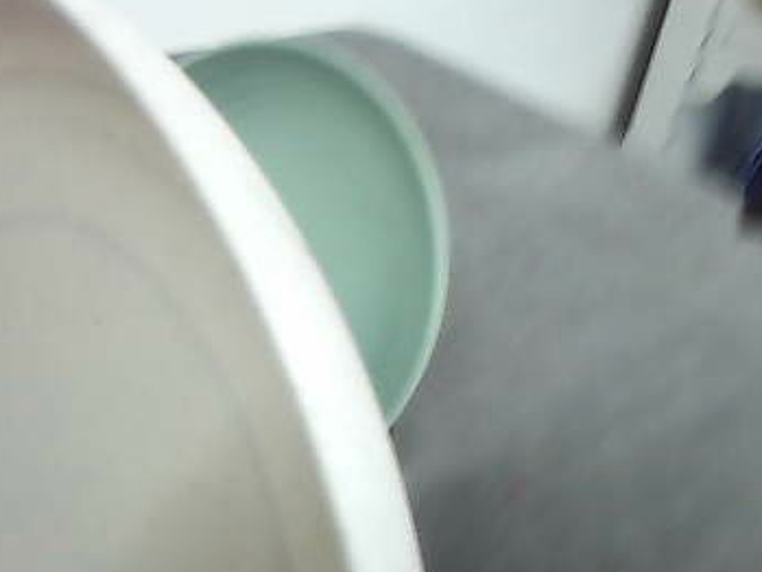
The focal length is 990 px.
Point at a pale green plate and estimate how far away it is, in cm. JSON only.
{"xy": [330, 134], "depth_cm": 44.3}
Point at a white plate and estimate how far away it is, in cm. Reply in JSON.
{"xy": [64, 481], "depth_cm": 17.2}
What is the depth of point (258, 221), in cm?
9.1
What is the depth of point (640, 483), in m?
0.546
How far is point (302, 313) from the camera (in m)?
0.090
